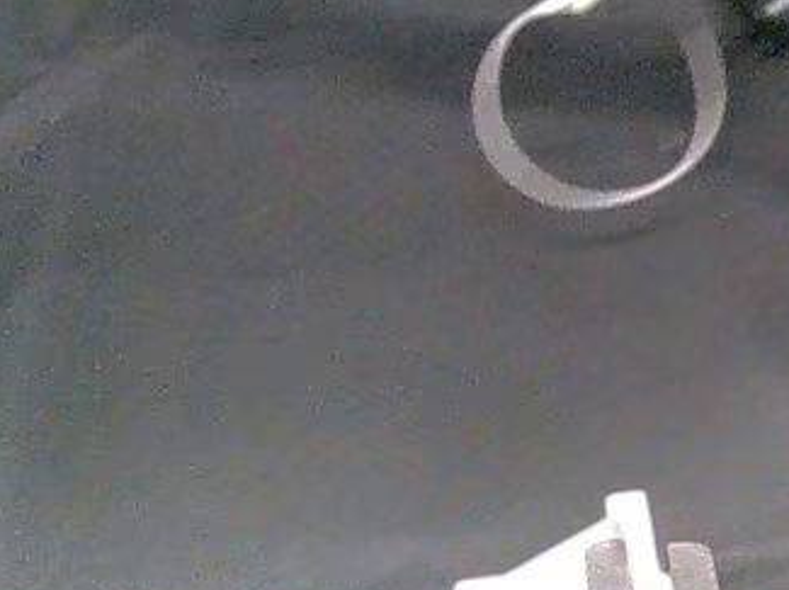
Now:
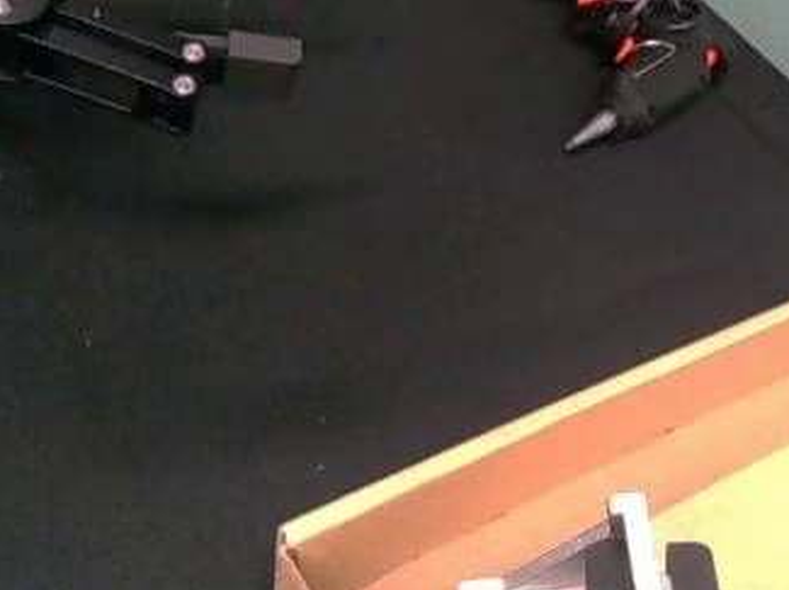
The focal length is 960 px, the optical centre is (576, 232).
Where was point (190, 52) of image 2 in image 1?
out of view
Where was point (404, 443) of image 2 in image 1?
out of view
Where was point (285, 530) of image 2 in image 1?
out of view
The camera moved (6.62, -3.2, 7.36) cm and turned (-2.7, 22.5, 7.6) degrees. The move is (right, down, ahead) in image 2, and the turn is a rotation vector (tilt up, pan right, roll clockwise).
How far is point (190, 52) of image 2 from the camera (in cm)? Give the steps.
Same point in image 1: out of view, so can't triangulate
Estimated depth ≈ 23.2 cm
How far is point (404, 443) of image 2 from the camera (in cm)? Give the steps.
Same point in image 1: out of view, so can't triangulate
Estimated depth ≈ 28.3 cm
